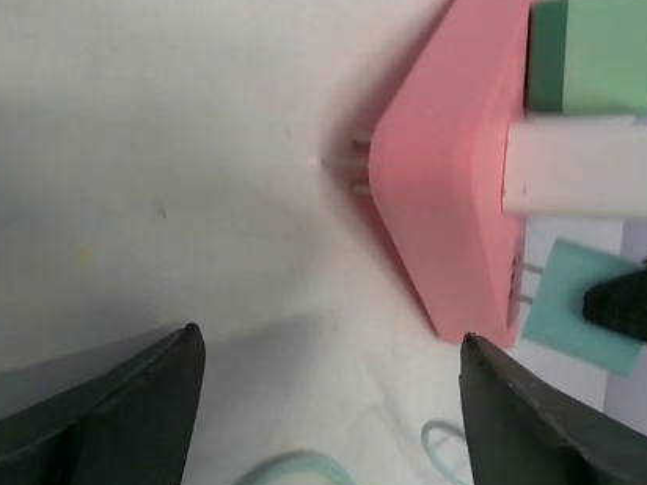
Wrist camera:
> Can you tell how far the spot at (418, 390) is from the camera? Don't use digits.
Twenty-six centimetres
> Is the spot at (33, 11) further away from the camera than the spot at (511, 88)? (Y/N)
N
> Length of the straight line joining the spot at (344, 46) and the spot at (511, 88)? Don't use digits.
Six centimetres
